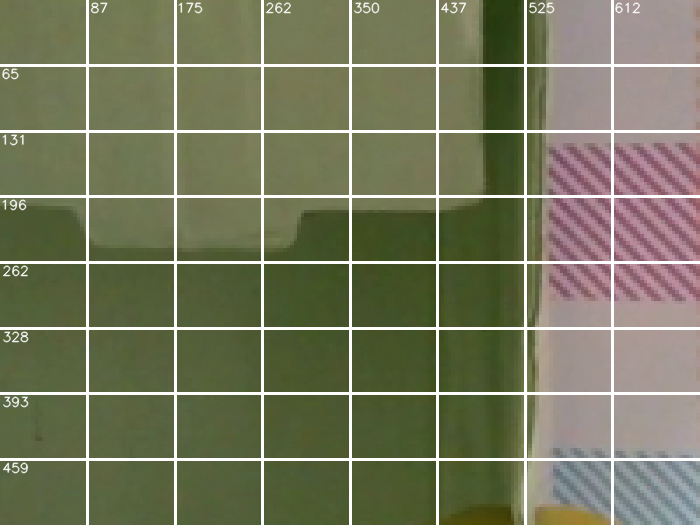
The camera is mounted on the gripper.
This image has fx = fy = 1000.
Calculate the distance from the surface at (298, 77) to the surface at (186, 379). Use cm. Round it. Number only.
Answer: 7
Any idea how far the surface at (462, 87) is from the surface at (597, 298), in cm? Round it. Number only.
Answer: 50
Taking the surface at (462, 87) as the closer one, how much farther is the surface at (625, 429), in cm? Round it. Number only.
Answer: 48
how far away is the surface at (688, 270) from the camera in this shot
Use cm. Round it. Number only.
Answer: 53
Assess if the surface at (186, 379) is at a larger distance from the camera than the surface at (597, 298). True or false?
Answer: false
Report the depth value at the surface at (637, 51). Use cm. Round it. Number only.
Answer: 53
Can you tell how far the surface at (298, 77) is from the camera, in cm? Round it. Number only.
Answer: 8
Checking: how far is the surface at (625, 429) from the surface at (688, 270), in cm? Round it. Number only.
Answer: 10
